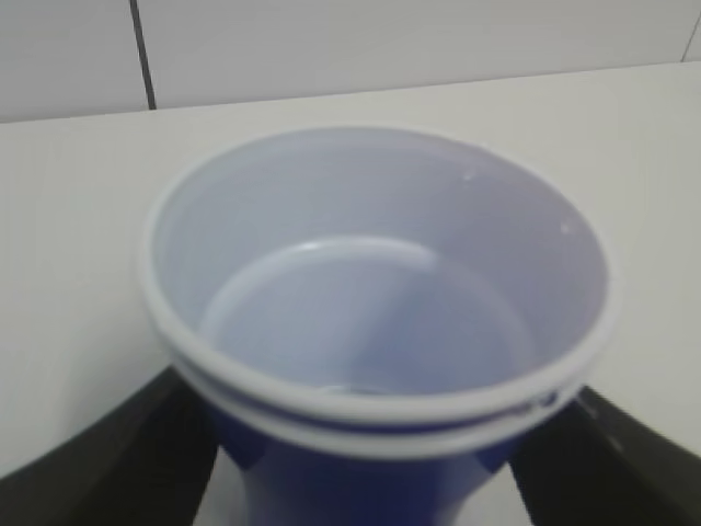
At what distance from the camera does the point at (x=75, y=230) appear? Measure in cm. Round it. 21 cm
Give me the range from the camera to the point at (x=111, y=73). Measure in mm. 288 mm
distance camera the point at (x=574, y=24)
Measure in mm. 365 mm
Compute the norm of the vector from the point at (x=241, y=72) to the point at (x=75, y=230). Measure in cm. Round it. 15 cm
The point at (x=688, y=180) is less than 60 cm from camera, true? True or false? True
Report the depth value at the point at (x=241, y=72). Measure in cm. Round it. 31 cm
